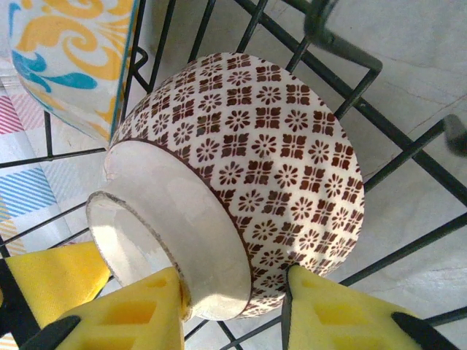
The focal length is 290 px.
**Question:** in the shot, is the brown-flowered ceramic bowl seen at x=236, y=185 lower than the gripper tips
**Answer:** no

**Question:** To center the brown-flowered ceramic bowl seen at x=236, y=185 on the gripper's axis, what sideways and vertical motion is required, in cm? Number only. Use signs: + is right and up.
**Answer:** 0.0, 3.5

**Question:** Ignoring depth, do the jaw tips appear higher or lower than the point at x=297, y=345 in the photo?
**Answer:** higher

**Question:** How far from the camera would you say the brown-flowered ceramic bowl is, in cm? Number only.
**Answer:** 7.9

